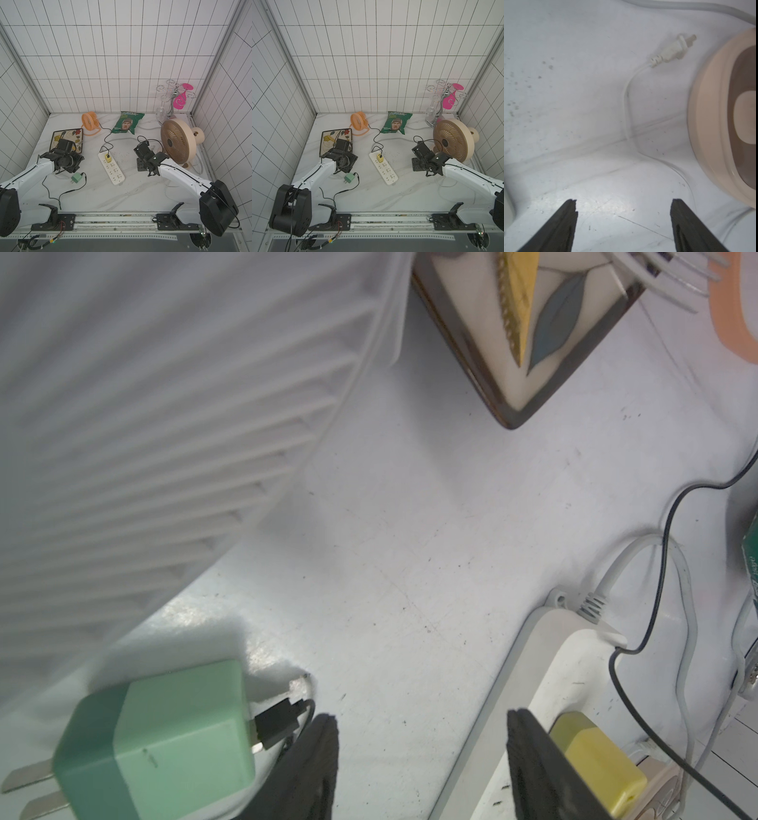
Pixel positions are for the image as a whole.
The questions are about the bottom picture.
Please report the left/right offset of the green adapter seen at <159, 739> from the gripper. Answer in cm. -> Left: 7.4 centimeters.
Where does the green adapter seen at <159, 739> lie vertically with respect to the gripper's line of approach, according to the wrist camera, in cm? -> Down: 0.6 centimeters.
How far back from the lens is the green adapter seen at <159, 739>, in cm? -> 9.7 centimeters.
